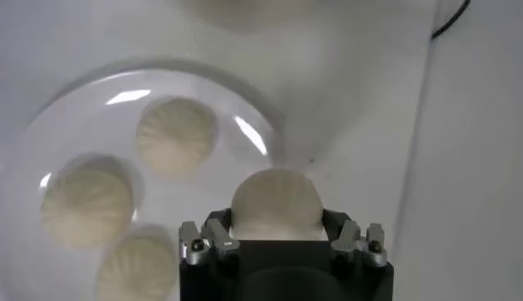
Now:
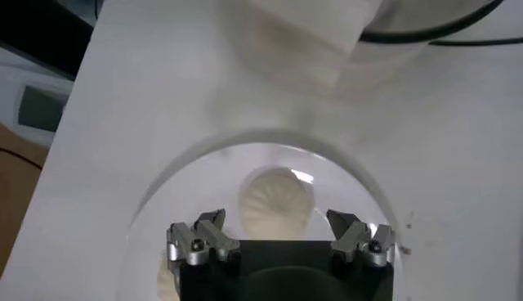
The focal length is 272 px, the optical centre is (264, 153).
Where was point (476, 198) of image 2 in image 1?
[371, 136]
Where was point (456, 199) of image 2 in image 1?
[353, 136]
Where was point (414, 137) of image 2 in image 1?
[321, 77]
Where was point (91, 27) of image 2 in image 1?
out of view
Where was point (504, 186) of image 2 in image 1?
[395, 126]
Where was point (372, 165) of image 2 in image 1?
[279, 101]
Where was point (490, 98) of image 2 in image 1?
[393, 45]
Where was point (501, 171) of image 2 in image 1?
[394, 113]
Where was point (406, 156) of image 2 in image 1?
[312, 94]
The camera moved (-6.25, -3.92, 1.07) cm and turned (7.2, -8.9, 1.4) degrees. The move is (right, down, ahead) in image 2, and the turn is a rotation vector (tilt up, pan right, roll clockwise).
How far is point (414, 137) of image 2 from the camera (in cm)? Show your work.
Same point in image 1: (321, 77)
Lens distortion: small
Corrected for the turn = (321, 77) rotated by (-7.2, 8.9, -1.4) degrees = (363, 108)
Shift in x = 363 - 414 = -51 px
Pixels from centre = 363 - 264 = 99 px
Depth = (focal length * move right - pixels from centre * move ahead) / shift = (272 * (-6.25) - 99 * 1.07) / (-51) = (-1700 - 105.93) / (-51) = -1805.93 / (-51) = 35.4 cm
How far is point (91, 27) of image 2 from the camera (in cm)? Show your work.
Same point in image 1: out of view, so can't triangulate
Depth: about 80.3 cm
